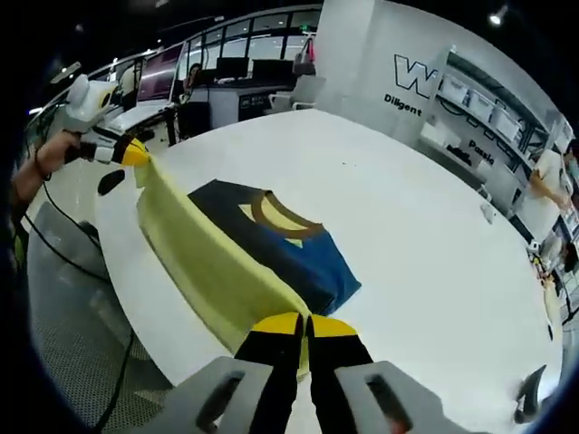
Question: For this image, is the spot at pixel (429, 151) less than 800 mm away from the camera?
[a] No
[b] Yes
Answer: a

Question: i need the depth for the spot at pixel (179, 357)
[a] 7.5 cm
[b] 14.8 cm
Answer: b

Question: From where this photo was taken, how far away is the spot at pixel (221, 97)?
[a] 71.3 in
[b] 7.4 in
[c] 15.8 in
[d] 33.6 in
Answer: a

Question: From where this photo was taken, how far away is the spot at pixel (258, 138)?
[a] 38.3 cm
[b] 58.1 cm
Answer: b

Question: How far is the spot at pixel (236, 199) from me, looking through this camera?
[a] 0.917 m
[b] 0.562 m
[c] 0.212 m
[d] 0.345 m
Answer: d

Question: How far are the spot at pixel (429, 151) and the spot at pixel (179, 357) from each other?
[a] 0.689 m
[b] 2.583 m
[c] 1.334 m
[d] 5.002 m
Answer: b

